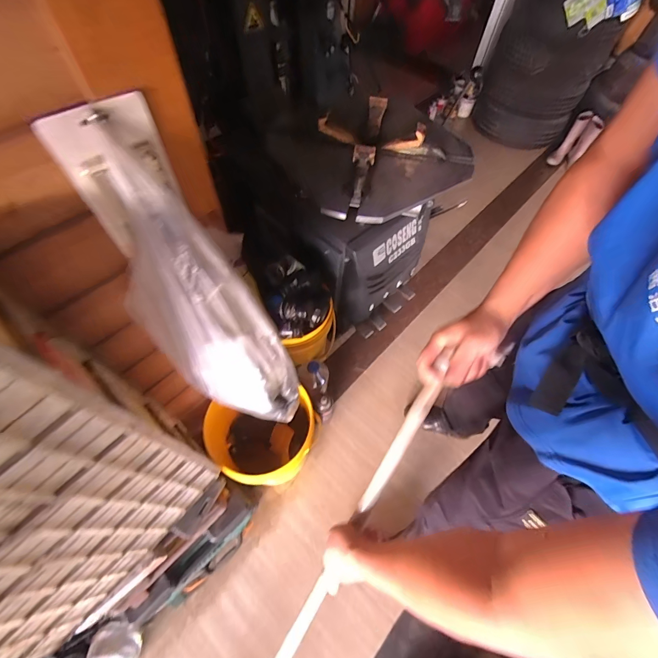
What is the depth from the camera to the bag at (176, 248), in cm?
45.0
